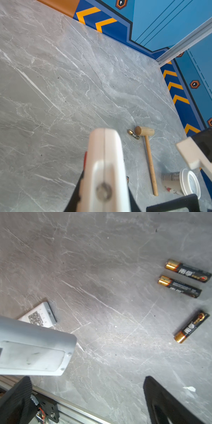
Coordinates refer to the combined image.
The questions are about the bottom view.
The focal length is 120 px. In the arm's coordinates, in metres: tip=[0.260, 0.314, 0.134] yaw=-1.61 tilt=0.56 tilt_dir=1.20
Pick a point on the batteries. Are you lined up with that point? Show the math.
Batteries: pixel (179, 286)
Where the gripper would land: (124, 329)
Gap right in the image ≈ 0.059 m
Gap up in the image ≈ 0.064 m
Image right, in the arm's axes = (cos(yaw), sin(yaw)) = (cos(-1.61), sin(-1.61)) = (-0.039, -0.999)
Image up, in the arm's axes = (-sin(yaw), cos(yaw)) = (0.999, -0.039)
Move = gap right × image right + gap up × image up = 0.059 × (-0.039, -0.999) + 0.064 × (0.999, -0.039) = (0.062, -0.061) m
New position = tip + move = (0.260, 0.314) + (0.062, -0.061) = (0.322, 0.253) m
Distance to move = √(0.062² + (-0.061)²) = 0.087 m
Lined up (within 0.02 m)? 0.087 ≥ 0.02, so no
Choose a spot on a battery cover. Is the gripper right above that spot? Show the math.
Battery cover: pixel (28, 357)
Where the gripper would land: (124, 329)
Gap right in the image ≈ -0.057 m
Gap up in the image ≈ 0.009 m (measured parallel to the ground, though from here the point appears below the landing spot)
Image right, in the arm's axes = (cos(yaw), sin(yaw)) = (cos(-1.61), sin(-1.61)) = (-0.039, -0.999)
Image up, in the arm's axes = (-sin(yaw), cos(yaw)) = (0.999, -0.039)
Move = gap right × image right + gap up × image up = -0.057 × (-0.039, -0.999) + 0.009 × (0.999, -0.039) = (0.011, 0.057) m
New position = tip + move = (0.260, 0.314) + (0.011, 0.057) = (0.271, 0.371) m
Distance to move = √(0.011² + 0.057²) = 0.058 m
Lined up (within 0.02 m)? 0.058 ≥ 0.02, so no
